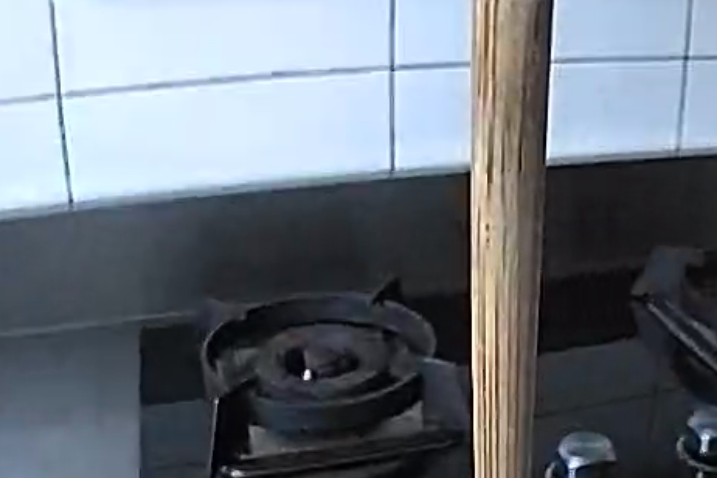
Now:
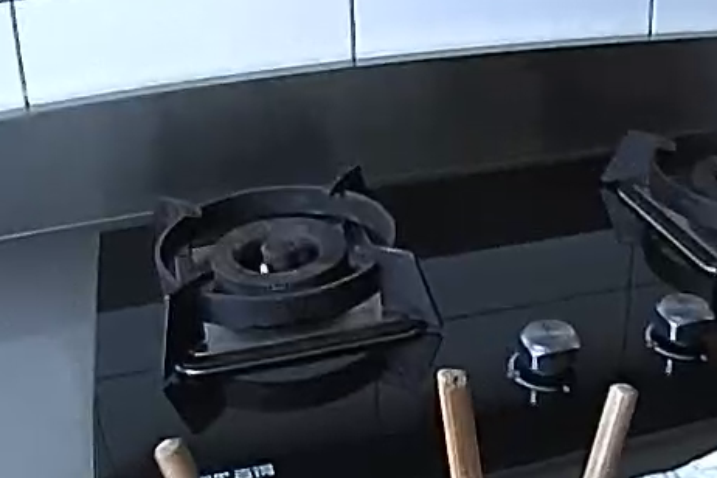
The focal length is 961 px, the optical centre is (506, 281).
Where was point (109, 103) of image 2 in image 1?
[153, 203]
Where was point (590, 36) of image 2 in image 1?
[621, 151]
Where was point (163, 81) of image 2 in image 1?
[206, 184]
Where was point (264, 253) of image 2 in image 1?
[308, 359]
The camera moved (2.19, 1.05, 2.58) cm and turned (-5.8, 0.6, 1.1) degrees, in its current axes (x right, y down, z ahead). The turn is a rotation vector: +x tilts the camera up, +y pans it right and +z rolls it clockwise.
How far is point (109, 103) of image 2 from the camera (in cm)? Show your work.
Same point in image 1: (153, 203)
Lens distortion: too large to triangulate
Estimated depth ~ 83.4 cm
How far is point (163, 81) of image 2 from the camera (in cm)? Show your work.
Same point in image 1: (206, 184)
Lens distortion: too large to triangulate
Estimated depth ~ 86.8 cm
